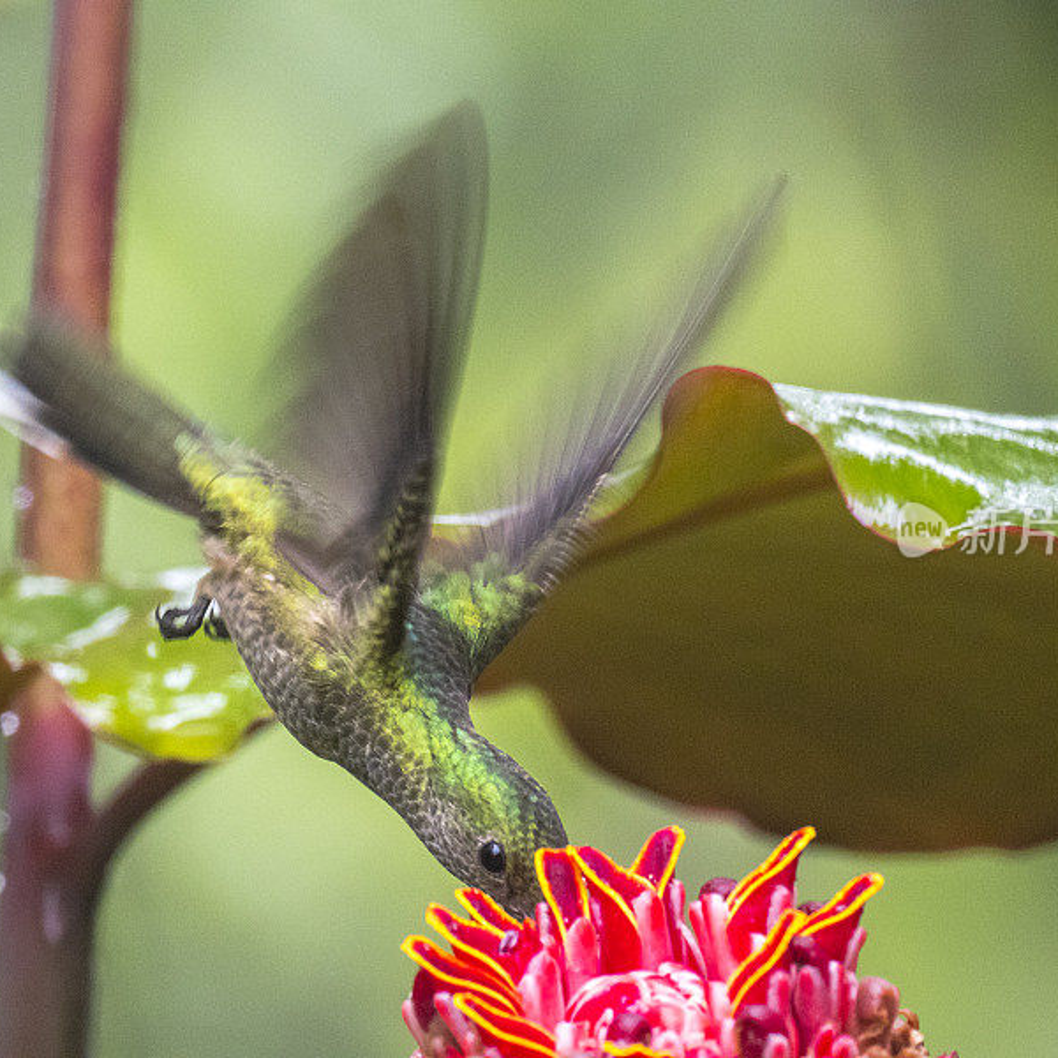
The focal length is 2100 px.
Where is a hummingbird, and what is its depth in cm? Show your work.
Position in the image: (371, 503)
Opposite edges: (371, 186), (448, 870)
Size in the image = sqrt((448 - 371)**2 + (870 - 186)**2) = 688 px
True size ~ 7.1 cm
Distance = focal length * true size / size in the image = 2100 * 7.1 / 688 = 21.7 cm
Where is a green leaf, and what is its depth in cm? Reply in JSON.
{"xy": [119, 662], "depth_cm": 28.7}
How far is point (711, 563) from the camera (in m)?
0.277
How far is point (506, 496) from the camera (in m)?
0.238
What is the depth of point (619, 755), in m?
0.324
